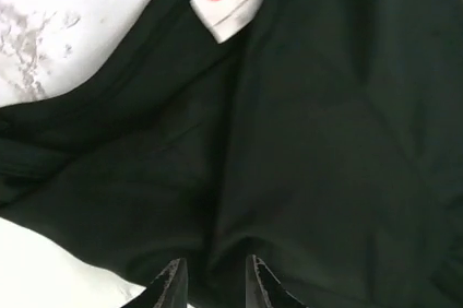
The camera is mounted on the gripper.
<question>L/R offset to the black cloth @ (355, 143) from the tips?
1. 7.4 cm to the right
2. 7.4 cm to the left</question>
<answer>1</answer>
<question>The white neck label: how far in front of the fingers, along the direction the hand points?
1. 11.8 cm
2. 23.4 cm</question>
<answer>1</answer>
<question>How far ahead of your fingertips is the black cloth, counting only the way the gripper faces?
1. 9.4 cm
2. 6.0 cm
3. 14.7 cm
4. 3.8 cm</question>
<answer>1</answer>
